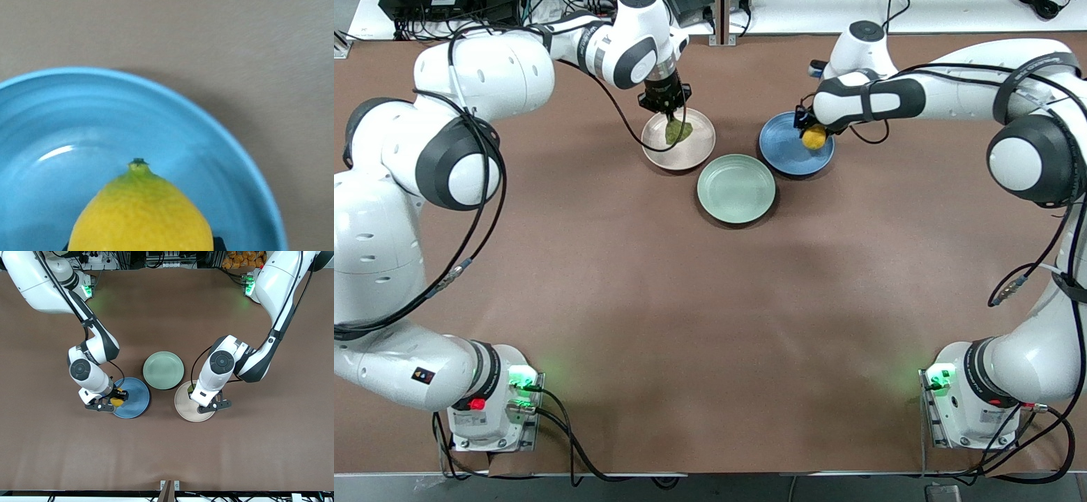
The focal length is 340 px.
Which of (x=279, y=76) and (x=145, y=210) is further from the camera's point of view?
(x=279, y=76)

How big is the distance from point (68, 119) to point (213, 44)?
8.4 centimetres

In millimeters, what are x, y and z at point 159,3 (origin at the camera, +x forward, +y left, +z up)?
(172, 4, 63)

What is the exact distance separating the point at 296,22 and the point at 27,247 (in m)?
0.187

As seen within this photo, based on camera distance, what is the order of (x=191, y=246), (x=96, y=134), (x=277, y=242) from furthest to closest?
1. (x=96, y=134)
2. (x=277, y=242)
3. (x=191, y=246)

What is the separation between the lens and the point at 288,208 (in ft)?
0.573

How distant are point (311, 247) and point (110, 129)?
0.122 metres

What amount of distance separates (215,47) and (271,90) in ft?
0.117

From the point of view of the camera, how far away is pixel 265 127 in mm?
172

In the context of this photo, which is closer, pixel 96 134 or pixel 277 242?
pixel 277 242

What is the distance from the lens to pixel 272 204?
0.150 m

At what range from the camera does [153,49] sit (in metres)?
0.175

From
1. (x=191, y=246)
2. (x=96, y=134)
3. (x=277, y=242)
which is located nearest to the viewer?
(x=191, y=246)

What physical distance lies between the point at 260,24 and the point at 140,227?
0.114 m

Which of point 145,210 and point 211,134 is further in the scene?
point 211,134

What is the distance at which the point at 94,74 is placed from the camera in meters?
0.154

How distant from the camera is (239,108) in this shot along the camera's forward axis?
0.566 ft

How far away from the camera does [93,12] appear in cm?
17.7

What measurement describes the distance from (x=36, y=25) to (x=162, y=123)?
0.290 feet

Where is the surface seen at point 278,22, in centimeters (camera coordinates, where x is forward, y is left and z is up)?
(16.6, -5.5, 5.1)

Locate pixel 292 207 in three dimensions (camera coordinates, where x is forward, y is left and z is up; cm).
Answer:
(17.5, -6.5, -4.3)

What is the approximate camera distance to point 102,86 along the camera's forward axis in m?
0.162

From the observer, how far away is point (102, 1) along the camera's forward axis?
175 mm
